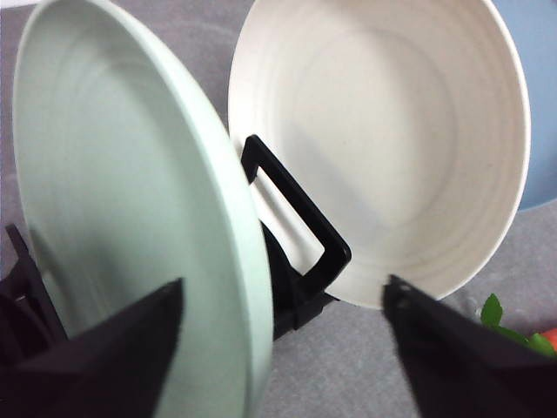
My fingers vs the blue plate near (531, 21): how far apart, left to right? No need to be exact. Right 18 centimeters.
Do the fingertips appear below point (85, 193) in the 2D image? Yes.
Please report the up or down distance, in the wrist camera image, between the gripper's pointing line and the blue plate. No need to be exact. Up 10 centimeters.
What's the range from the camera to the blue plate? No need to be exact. 30 centimeters.
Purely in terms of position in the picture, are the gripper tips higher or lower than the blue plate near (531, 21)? Lower.
